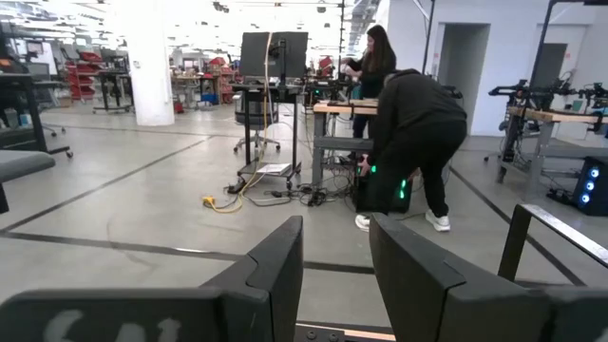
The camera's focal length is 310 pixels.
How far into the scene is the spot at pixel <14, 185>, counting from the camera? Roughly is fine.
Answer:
Approximately 280 cm.
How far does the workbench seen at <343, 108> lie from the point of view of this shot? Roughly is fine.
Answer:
265 cm or so.
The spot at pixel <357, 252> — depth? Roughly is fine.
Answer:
The spot at pixel <357, 252> sits about 209 cm away.
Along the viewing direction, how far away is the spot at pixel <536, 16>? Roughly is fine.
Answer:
That's 454 cm.
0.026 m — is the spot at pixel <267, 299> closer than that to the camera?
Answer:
no
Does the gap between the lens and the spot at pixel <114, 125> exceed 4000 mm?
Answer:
yes
